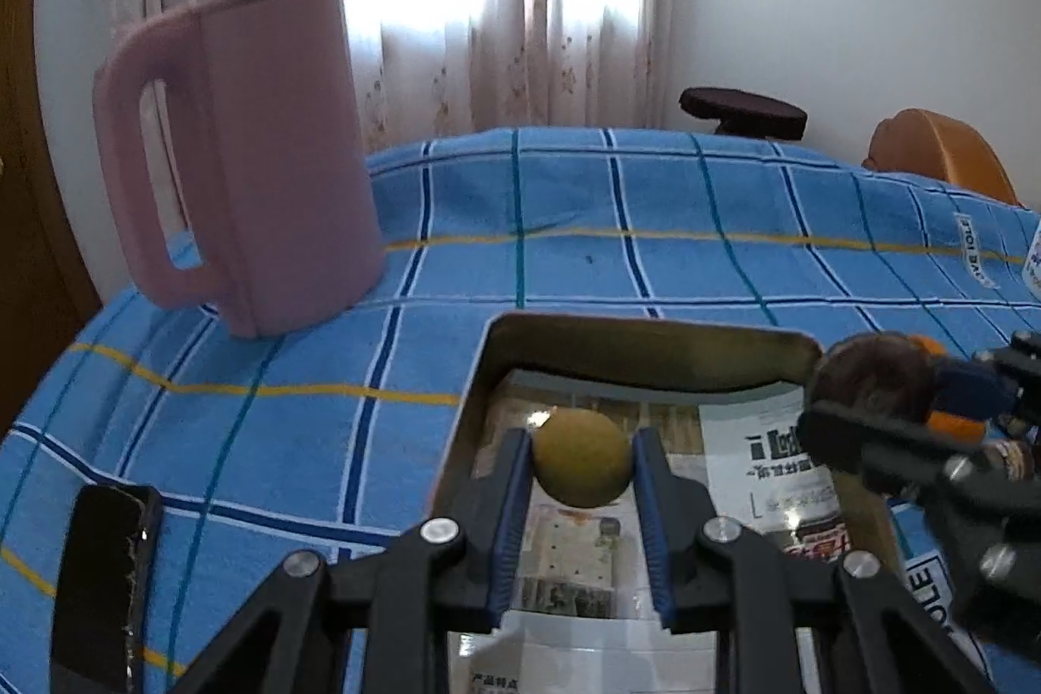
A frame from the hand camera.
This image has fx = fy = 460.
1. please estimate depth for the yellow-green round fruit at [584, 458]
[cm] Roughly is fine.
Approximately 11 cm.
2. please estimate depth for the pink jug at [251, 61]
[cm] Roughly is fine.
Approximately 16 cm.
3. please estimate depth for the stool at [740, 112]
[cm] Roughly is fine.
Approximately 178 cm.
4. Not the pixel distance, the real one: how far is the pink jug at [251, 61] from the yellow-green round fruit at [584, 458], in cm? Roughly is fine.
Around 25 cm.
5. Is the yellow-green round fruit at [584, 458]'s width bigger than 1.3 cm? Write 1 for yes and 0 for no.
1
